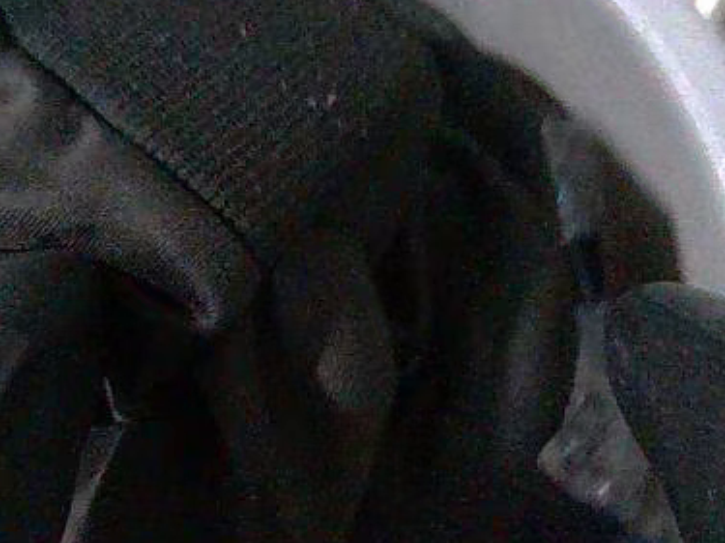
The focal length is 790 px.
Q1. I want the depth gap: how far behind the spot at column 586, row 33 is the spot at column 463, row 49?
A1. Approximately 29 mm.

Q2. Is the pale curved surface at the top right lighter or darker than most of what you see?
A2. It is lighter than most of the view.

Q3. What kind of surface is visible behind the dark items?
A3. A pale, curved, smooth surface

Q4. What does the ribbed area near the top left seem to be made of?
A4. Dark knitted fabric

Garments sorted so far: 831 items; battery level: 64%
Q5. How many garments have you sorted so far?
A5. 831 items

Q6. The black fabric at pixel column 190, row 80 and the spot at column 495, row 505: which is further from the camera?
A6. The spot at column 495, row 505.

